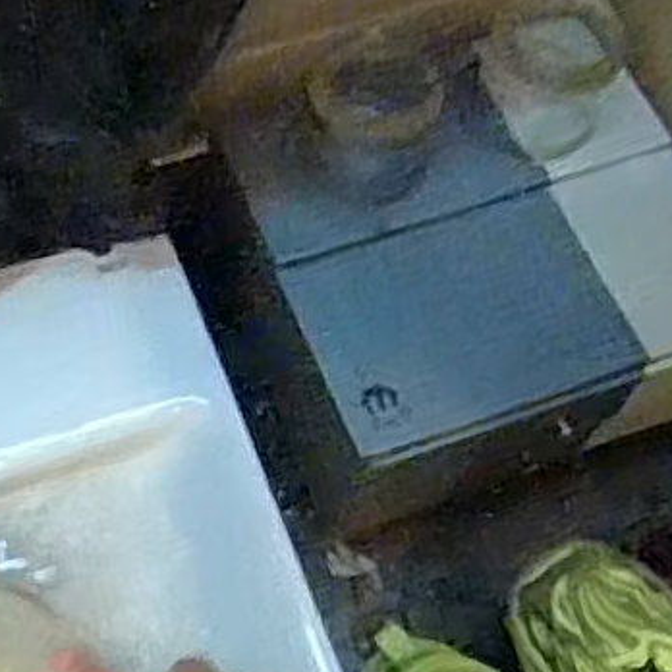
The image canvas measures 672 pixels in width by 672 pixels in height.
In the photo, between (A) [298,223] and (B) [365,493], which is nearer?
(A) [298,223]

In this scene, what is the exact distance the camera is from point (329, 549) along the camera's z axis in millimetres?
683

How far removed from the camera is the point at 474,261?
2.090ft

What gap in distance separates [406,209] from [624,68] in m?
0.15

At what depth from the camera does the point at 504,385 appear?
60.3cm

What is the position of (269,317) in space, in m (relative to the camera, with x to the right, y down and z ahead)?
(-0.041, -0.011, 0.682)

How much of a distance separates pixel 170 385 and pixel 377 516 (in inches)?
6.73

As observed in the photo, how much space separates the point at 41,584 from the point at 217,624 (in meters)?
0.10

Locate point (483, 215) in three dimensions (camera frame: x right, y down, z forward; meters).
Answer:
(0.081, -0.066, 0.646)

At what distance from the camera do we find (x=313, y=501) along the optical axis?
27.07 inches

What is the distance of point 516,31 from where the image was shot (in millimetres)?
666

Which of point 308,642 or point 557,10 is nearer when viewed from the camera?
point 308,642

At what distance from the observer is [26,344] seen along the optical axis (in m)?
0.60

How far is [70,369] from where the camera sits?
0.60m

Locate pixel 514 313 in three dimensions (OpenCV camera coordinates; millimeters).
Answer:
(96, -11, 625)

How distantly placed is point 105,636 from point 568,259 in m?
0.32

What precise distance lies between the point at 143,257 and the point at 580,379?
0.24m

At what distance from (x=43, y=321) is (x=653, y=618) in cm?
36.4

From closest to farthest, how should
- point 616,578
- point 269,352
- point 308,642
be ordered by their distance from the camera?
point 308,642 → point 616,578 → point 269,352

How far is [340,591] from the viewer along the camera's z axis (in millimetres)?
678

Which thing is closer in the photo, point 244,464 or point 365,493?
point 244,464

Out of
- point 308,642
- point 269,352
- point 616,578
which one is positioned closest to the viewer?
point 308,642

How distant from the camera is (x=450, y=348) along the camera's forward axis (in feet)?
2.01
